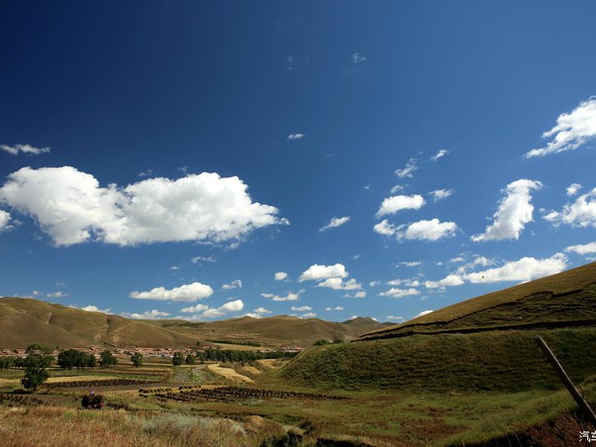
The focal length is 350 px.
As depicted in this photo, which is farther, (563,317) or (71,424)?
(563,317)

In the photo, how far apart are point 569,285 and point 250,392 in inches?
2840

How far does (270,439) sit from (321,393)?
4346 centimetres

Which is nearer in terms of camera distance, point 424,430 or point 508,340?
point 424,430

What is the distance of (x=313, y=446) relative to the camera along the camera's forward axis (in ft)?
87.4

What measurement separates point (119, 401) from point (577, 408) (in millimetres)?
52231

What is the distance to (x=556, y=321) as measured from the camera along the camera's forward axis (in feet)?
209

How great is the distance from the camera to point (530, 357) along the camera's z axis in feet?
183

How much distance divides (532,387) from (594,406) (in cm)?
4404

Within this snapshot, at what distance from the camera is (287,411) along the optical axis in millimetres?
47717

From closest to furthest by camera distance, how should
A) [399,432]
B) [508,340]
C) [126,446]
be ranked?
[126,446]
[399,432]
[508,340]

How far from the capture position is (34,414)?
22445 millimetres

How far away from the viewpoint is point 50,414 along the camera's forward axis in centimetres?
2223

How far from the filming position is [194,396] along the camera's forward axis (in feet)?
221

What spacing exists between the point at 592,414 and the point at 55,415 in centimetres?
2725

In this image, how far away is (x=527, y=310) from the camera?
2896 inches

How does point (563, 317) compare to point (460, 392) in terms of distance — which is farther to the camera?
point (563, 317)

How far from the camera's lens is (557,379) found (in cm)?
4857

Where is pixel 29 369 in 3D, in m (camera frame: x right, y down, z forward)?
(-54.78, 29.79, 69.95)

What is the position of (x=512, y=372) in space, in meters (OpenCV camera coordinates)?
(33.15, 23.00, 53.91)

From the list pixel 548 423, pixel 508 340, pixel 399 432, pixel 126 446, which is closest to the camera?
pixel 126 446

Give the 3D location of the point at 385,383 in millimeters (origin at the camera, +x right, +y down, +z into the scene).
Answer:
(16679, 30516, 66483)

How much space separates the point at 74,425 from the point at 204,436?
6461 mm
